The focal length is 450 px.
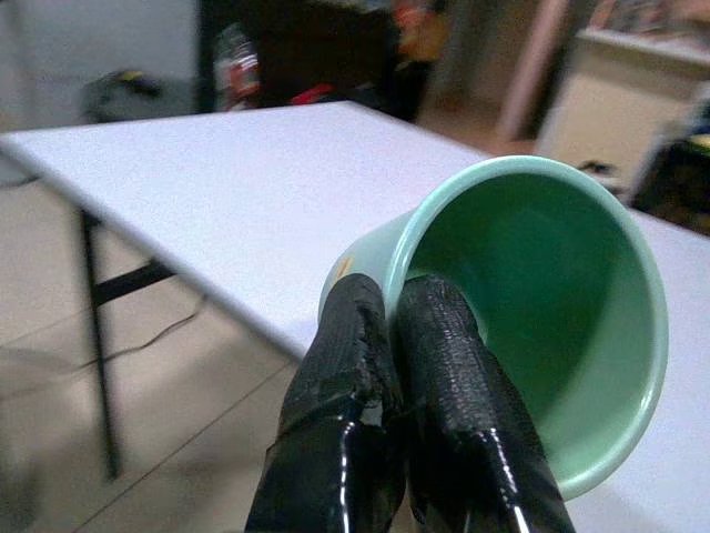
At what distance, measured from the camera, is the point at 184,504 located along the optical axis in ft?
2.580

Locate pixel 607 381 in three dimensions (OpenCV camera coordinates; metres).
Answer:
(0.059, 0.028, 0.104)

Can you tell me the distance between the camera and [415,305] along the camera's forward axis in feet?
0.255

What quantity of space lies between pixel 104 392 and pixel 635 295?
796 mm

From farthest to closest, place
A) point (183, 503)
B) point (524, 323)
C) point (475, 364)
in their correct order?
1. point (183, 503)
2. point (524, 323)
3. point (475, 364)

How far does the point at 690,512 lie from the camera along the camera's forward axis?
0.242 metres

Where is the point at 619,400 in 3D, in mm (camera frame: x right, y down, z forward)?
(59, 31, 99)

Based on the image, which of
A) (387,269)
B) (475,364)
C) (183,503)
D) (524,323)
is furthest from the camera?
(183,503)

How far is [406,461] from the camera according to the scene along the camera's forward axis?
6.5cm

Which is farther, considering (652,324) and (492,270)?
(492,270)

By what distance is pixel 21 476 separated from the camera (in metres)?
0.783

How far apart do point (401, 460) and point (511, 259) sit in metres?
0.088

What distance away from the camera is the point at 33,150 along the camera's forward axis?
1.539 ft

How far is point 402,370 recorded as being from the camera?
7.3 centimetres

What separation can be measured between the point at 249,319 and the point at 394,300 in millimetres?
261

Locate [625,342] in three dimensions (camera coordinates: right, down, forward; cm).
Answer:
(6.3, 1.9, 10.5)

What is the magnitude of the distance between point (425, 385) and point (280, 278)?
12.61 inches

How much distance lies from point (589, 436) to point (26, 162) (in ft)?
1.781

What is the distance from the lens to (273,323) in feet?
1.071

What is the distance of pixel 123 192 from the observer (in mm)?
442

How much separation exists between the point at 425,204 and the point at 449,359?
1.39 inches

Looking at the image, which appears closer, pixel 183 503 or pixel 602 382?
pixel 602 382

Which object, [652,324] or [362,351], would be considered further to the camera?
[652,324]
